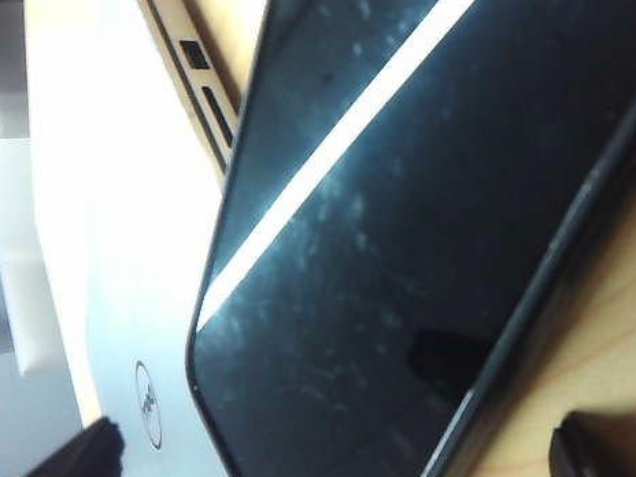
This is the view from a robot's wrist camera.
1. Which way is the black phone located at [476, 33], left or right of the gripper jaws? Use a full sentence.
With respect to the fingers, the black phone located at [476, 33] is located on the right.
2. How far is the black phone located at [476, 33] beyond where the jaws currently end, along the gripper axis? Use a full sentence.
The gripper's remaining advance to be level with the black phone located at [476, 33] is 0.026 metres.
